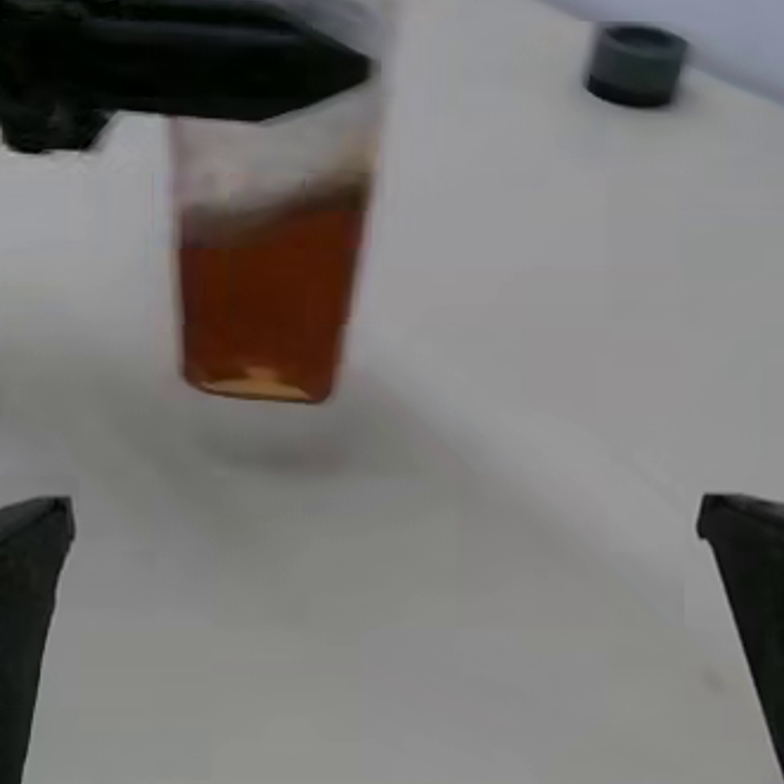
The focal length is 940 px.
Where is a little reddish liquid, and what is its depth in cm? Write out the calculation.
Location: (287, 261)
Opposite edges: (181, 291), (354, 291)
Apparent size = 354 - 181 = 173 px
Physical size ≈ 5.3 cm
Distance = focal length · physical size / apparent size = 940 · 5.3 / 173 = 28.8 cm
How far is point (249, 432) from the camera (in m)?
0.341
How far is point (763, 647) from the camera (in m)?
0.092
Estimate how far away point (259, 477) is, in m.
0.325
